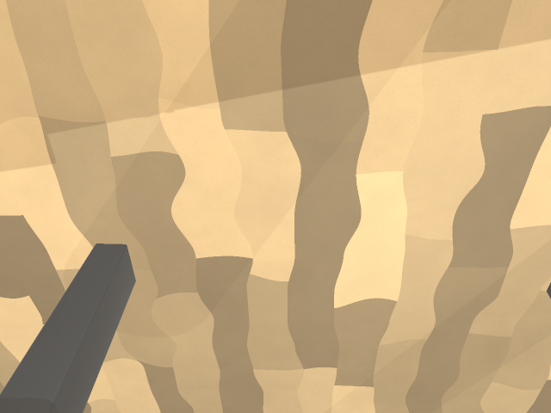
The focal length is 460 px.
Q: The point at (263,279) or the point at (390,371), which one's closer? Return JSON.
A: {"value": "point at (263,279)"}
Q: Using depth, how far is the point at (204,13) from the point at (502,206) (inches)? Return JSON.
A: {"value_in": 7.2}
Q: From this vantage point, how far off is the point at (48,9) (inches)? Return JSON.
A: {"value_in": 7.9}
Q: distance from camera to the point at (182,82) (inches)? Return JSON.
A: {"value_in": 8.6}
